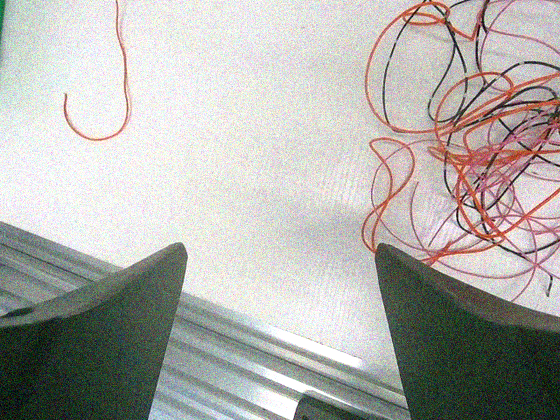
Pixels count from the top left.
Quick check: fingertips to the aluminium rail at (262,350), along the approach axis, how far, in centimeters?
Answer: 2.0 cm.
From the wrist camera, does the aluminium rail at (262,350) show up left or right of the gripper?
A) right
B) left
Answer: B
